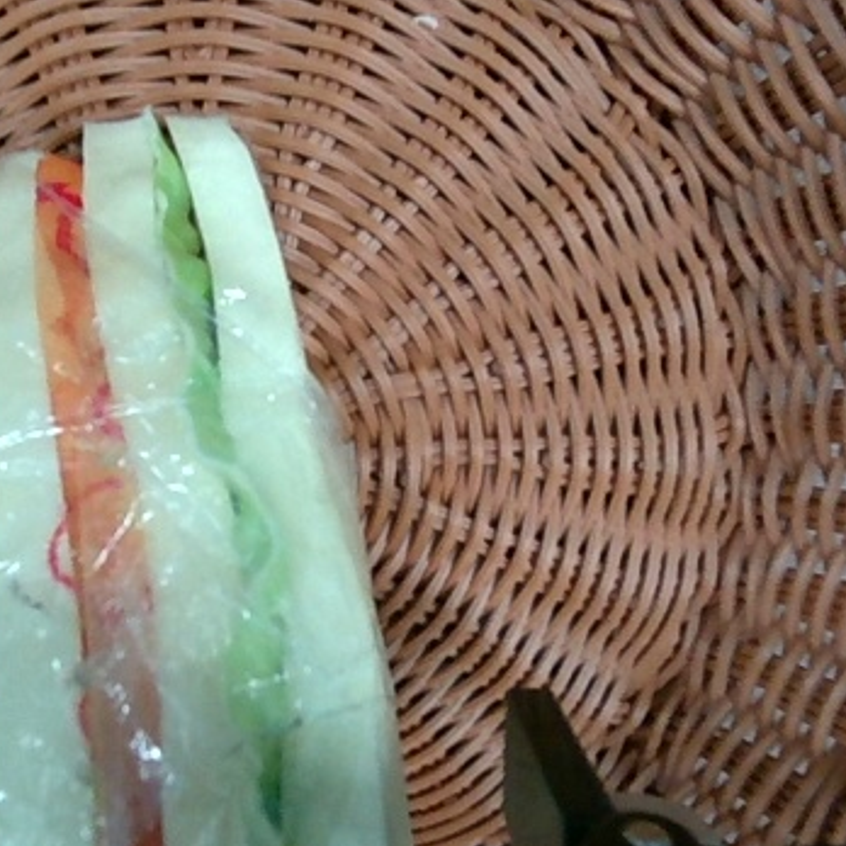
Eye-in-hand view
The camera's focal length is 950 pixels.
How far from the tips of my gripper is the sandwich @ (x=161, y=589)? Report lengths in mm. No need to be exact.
58 mm
